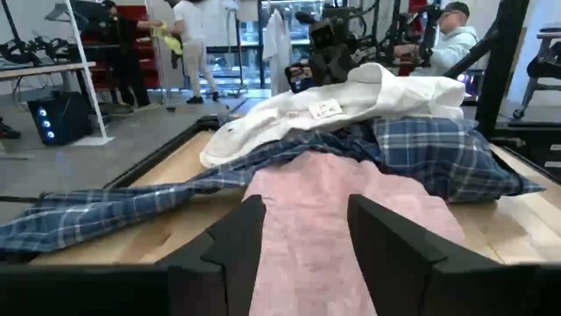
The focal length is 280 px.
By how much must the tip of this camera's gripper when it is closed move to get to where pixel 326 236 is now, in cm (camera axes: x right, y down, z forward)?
(3.8, 6.4, 20.1)

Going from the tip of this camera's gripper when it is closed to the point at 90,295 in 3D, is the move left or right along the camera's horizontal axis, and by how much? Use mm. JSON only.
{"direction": "left", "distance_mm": 34}

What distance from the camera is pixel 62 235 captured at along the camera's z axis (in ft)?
1.165

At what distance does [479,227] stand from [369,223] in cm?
40.8

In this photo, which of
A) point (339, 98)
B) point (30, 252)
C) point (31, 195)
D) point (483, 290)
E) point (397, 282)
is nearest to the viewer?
point (483, 290)

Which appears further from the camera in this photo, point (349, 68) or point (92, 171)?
point (92, 171)

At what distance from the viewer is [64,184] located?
7.009 feet

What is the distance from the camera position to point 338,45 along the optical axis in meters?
0.551

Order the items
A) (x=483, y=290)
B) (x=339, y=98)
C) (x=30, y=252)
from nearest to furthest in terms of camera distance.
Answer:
1. (x=483, y=290)
2. (x=30, y=252)
3. (x=339, y=98)

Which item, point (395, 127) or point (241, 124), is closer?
point (395, 127)

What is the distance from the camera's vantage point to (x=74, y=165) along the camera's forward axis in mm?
2441

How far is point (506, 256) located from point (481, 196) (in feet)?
0.366

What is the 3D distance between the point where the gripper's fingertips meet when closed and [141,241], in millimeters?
342

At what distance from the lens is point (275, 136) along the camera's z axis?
0.546 meters

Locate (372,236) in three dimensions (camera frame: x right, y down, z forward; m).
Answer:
(0.027, 0.023, 0.084)

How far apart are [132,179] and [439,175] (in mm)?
555

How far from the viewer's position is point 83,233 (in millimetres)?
365

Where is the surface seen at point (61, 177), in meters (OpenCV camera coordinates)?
(-1.751, 0.136, 2.224)

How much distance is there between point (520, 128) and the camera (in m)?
0.783

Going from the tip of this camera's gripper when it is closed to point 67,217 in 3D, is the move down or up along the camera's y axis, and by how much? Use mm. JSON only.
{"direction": "down", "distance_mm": 55}

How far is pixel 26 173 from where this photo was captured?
2314mm

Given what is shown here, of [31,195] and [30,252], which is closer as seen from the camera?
[30,252]

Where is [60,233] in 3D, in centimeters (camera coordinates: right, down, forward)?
(-28.2, 9.3, 35.5)

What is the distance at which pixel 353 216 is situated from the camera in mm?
101

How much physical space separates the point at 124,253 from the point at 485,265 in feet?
1.293

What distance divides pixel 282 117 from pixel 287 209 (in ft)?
0.881

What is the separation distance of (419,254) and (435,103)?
0.516 metres
